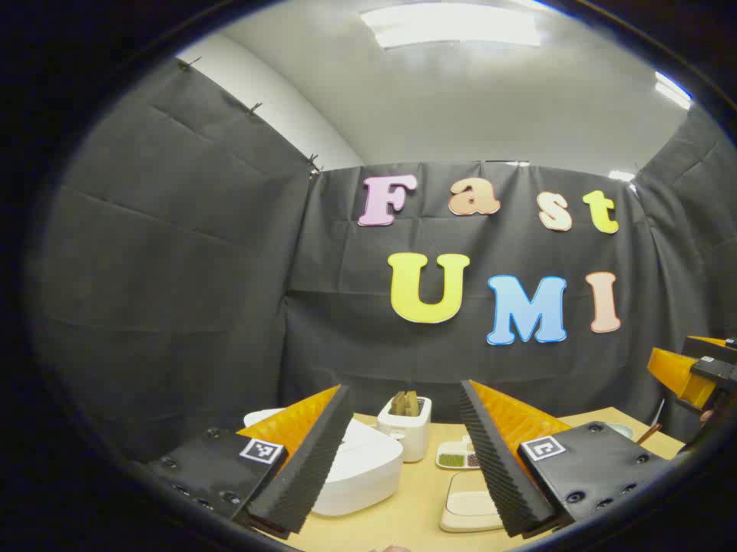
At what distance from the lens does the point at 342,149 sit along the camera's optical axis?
2724 mm

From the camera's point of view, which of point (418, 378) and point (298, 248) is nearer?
point (418, 378)

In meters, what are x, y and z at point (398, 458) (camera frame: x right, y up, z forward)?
(0.036, -0.388, 0.335)

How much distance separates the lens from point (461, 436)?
630 mm

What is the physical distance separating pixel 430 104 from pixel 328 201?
1786 millimetres

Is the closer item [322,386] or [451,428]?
[451,428]

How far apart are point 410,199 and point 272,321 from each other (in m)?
0.981

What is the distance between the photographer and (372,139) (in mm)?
2701

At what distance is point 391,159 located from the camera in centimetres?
301.4

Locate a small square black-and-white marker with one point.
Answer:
(260,449)

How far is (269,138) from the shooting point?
1090mm

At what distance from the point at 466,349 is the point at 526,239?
1.947 feet

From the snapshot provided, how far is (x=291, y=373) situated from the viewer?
42.33 inches

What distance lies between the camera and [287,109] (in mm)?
1806

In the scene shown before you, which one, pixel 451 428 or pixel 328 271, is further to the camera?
pixel 328 271

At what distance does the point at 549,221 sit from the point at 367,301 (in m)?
0.924

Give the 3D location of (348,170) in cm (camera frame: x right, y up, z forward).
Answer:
(-14.7, 76.2, 143.6)

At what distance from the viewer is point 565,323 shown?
28.10 inches
